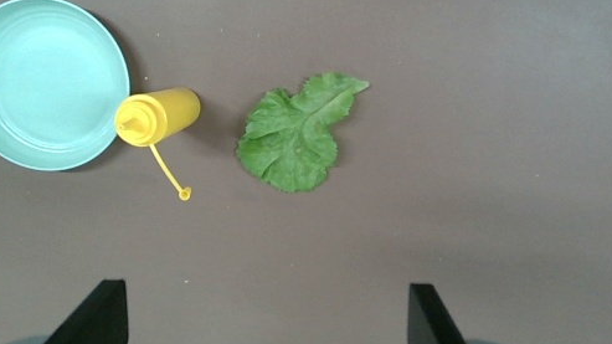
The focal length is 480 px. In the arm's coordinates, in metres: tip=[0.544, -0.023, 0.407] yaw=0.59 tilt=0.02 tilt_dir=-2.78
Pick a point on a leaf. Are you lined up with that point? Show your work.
Leaf: pixel (288, 147)
Going straight down, the gripper lands at: (298, 132)
Gap right in the picture ≈ -0.011 m
Gap up in the picture ≈ -0.017 m
Picture right, in the arm's axes = (cos(yaw), sin(yaw)) = (cos(0.59), sin(0.59)) = (0.831, 0.556)
Picture up, in the arm's axes = (-sin(yaw), cos(yaw)) = (-0.556, 0.831)
Move = gap right · picture right + gap up · picture up = -0.011 · (0.831, 0.556) + (-0.017) · (-0.556, 0.831) = (0.000, -0.020) m
New position = tip + move = (0.544, -0.023) + (0.000, -0.020) = (0.544, -0.043) m
Distance to move = √(0.000² + (-0.020)²) = 0.02000 m
Lined up (within 0.02 m)? 0.02000 ≥ 0.02, so no
